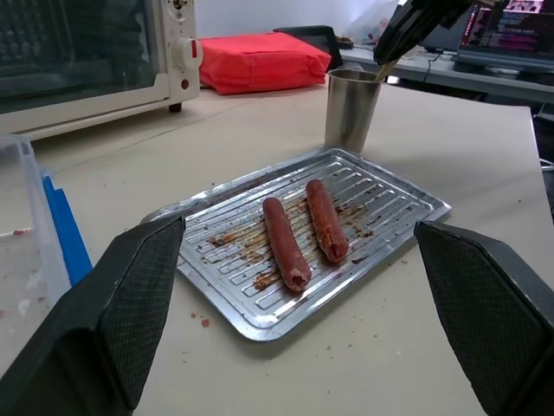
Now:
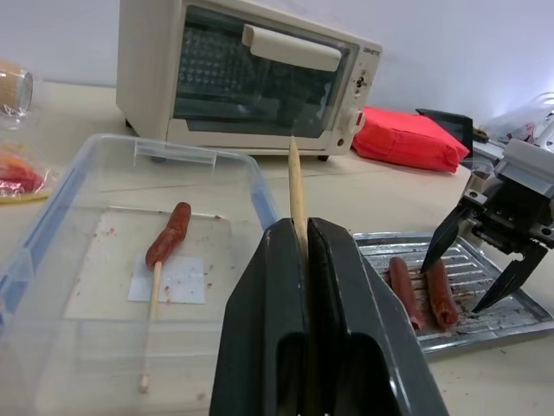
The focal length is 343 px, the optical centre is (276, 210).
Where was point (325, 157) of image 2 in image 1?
[177, 106]
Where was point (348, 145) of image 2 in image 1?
[196, 84]
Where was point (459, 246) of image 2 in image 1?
[339, 159]
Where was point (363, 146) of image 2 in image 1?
[221, 81]
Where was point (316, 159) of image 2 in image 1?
[168, 112]
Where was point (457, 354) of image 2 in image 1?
[357, 289]
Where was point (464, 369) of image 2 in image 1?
[367, 303]
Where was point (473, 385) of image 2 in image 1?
[381, 318]
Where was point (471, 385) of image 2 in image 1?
[378, 320]
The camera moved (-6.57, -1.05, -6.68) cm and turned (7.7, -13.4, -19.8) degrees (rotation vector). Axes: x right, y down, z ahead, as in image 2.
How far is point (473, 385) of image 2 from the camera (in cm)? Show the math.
Same point in image 1: (381, 318)
Lens distortion: small
With the camera's turn undone = (381, 318) rotated by (-7.7, 13.4, 19.8) degrees = (425, 434)
Parallax in y = 434 − 385 = 49 px
Pixels from centre = 434 − 210 = 224 px
Depth = (focal length × move down − pixels from centre × move ahead) / parallax = (343 × (-1.05) − 224 × (-6.68)) / 49 = (-360.15 − (-1496.32)) / 49 = 1136.17 / 49 = 23.2 cm
